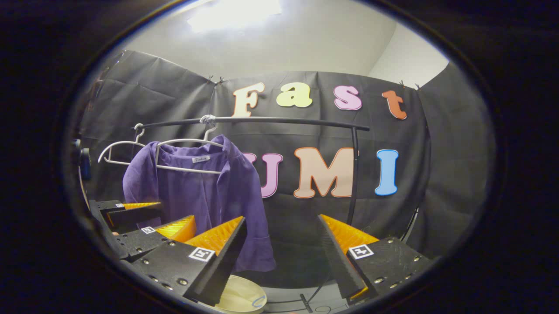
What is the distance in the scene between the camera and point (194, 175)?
343mm

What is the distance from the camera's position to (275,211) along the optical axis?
0.742 metres

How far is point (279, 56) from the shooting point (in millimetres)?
1298

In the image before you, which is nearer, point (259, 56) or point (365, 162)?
point (365, 162)

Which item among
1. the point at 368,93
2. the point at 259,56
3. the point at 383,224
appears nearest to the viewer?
the point at 383,224

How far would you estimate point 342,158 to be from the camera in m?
0.692

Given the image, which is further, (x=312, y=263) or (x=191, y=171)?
(x=312, y=263)

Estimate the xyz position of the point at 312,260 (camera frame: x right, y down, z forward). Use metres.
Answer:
(0.197, 0.694, 0.620)

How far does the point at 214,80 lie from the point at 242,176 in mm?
1240

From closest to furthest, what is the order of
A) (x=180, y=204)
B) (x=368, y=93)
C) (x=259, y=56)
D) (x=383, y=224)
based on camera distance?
(x=180, y=204)
(x=383, y=224)
(x=368, y=93)
(x=259, y=56)

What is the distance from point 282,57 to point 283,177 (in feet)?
5.559

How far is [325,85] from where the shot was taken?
804mm

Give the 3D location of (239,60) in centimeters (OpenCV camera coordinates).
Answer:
(-55.1, -152.1, 134.6)

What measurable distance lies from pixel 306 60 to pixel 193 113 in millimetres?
1513

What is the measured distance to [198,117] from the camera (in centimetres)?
87.6

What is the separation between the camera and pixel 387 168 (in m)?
0.628

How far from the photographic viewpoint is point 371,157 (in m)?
0.662

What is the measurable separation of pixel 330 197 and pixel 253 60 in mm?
1945

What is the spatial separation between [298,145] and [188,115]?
0.821 metres

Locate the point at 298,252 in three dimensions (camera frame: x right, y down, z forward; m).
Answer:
(0.104, 0.625, 0.652)

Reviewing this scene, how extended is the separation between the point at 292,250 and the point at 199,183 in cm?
69.1

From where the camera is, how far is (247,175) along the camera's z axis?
18.46 inches

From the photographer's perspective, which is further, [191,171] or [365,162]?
[365,162]
